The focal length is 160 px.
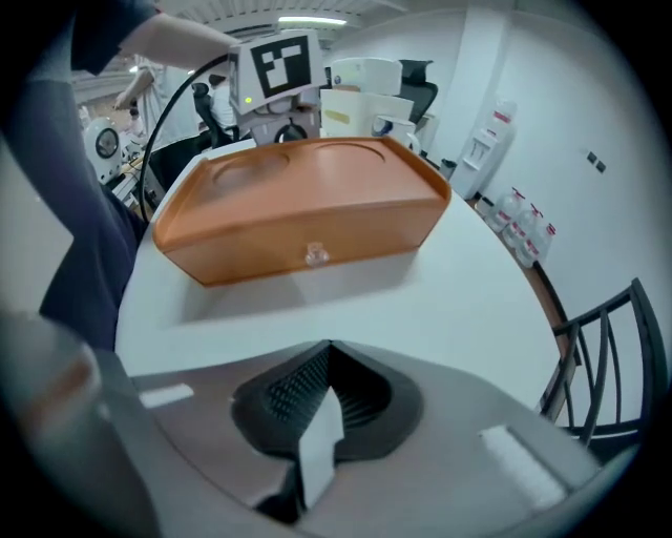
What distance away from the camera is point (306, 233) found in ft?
0.349

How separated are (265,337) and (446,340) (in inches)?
6.25

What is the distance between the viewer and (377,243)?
136mm

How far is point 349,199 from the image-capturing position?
0.332 feet

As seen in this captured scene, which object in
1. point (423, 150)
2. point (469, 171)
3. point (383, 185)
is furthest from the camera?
point (423, 150)

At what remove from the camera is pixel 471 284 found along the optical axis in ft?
0.493

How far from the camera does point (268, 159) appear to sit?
0.436 ft

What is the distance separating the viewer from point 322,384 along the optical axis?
9.4 centimetres

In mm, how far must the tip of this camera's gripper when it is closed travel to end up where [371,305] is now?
51

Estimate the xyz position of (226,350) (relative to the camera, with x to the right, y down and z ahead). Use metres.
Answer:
(-0.088, 0.069, 0.104)

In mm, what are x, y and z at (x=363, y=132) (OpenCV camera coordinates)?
(57, -261, 255)

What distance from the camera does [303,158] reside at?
0.436 feet

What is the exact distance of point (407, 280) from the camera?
5.82 inches

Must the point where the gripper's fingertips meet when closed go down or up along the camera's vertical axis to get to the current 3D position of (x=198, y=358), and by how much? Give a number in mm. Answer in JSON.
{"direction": "down", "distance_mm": 26}

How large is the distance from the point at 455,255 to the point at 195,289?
29.4cm

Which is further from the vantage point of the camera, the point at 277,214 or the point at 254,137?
the point at 254,137

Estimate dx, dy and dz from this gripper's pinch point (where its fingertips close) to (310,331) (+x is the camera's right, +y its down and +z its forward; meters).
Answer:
(-0.012, -0.001, 0.013)

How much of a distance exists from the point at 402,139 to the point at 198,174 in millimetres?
289

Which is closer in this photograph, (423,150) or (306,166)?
(306,166)

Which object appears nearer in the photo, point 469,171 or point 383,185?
point 383,185

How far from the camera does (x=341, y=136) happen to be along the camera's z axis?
29.9 cm

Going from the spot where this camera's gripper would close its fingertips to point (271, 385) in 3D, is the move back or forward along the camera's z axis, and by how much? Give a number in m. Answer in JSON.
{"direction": "back", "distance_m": 0.054}

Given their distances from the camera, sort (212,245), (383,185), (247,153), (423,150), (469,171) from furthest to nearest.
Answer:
(423,150) > (469,171) > (247,153) > (383,185) > (212,245)

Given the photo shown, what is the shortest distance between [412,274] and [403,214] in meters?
0.067

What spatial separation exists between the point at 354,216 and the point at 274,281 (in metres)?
0.090

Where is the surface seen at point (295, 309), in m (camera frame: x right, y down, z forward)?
(-0.033, 0.037, 0.128)

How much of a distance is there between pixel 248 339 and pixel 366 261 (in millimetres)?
128
